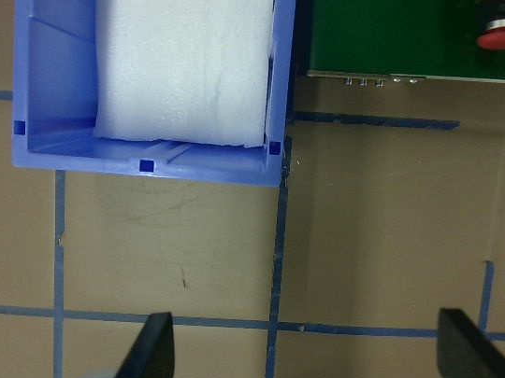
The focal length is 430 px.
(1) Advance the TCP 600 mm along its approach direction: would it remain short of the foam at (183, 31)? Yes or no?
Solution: No.
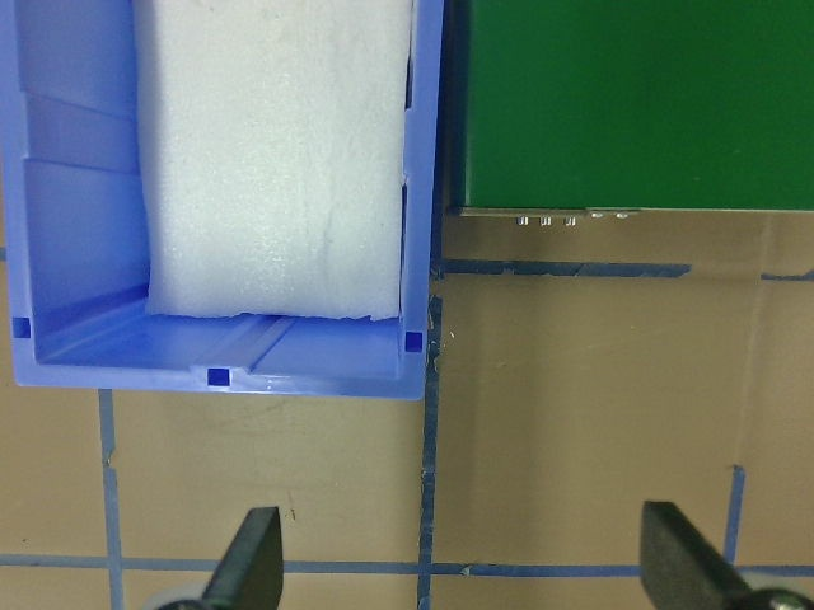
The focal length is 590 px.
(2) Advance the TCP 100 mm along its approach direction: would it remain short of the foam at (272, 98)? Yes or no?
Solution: Yes.
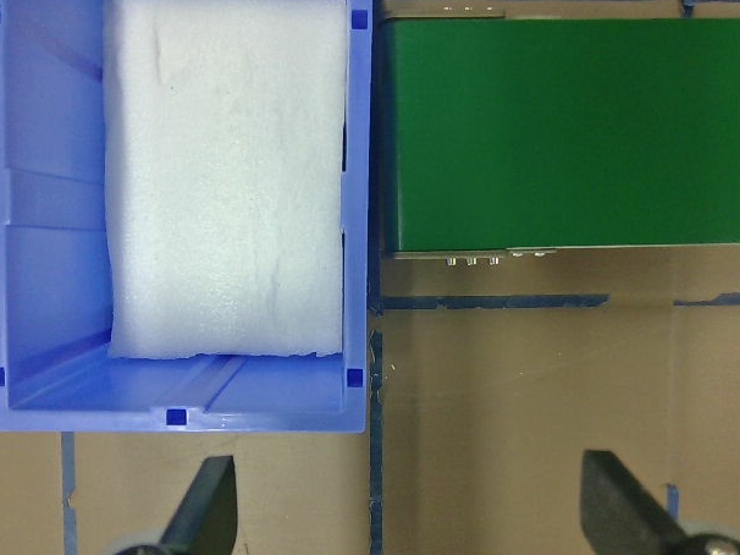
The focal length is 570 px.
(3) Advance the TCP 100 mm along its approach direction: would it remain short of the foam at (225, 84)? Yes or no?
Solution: Yes.
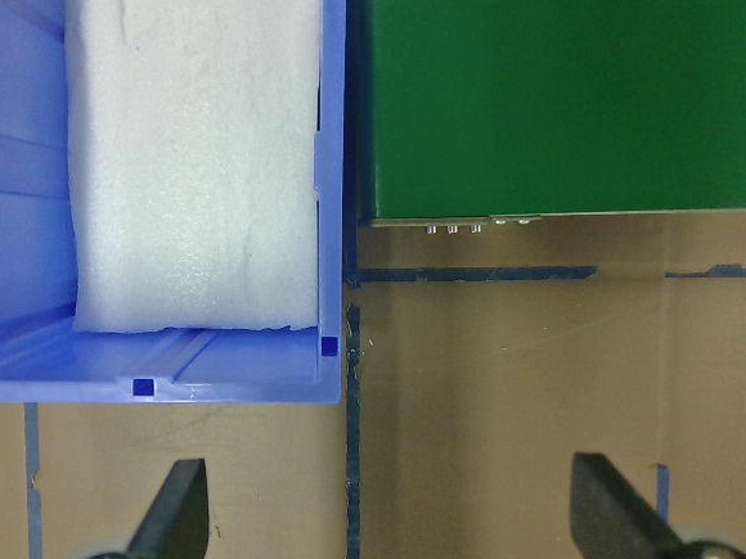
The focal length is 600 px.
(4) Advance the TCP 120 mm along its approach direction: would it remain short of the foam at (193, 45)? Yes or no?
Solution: Yes.
